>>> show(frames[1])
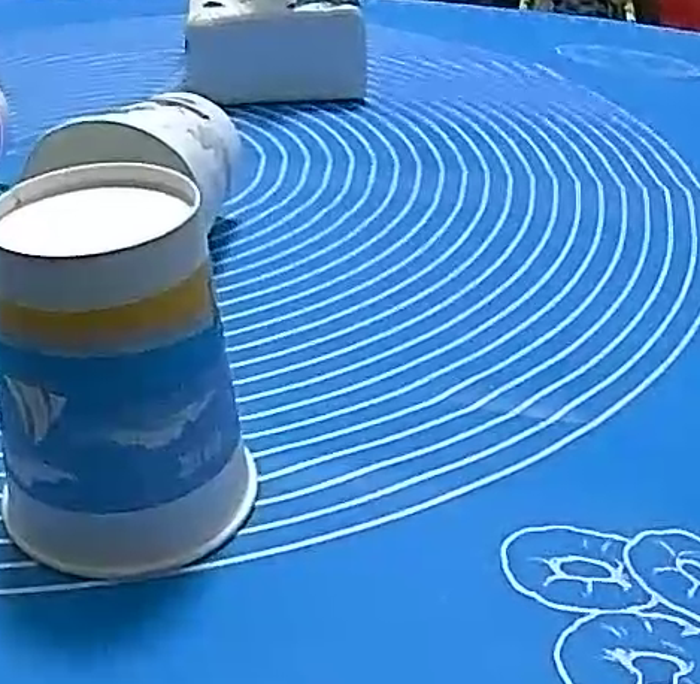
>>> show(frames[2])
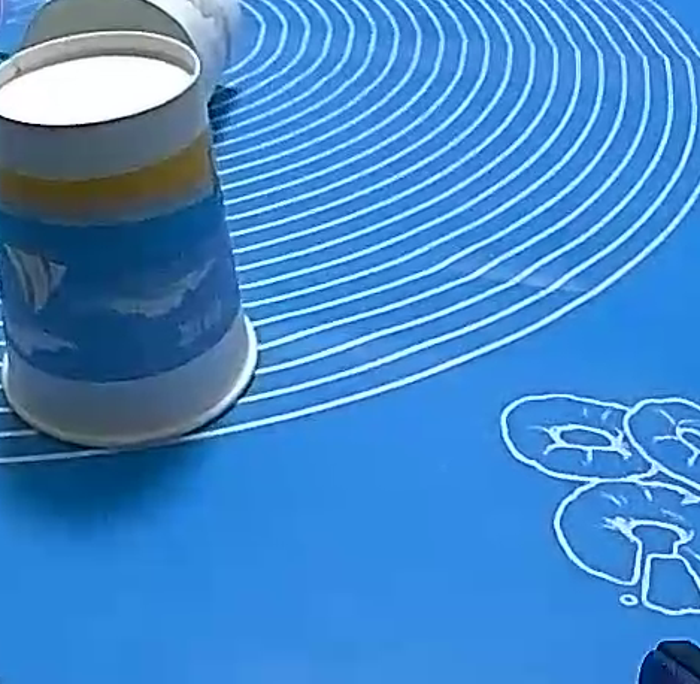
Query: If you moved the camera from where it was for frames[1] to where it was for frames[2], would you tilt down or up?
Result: down
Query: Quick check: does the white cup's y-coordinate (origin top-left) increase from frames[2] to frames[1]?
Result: yes
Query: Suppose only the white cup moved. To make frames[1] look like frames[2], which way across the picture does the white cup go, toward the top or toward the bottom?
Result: toward the top
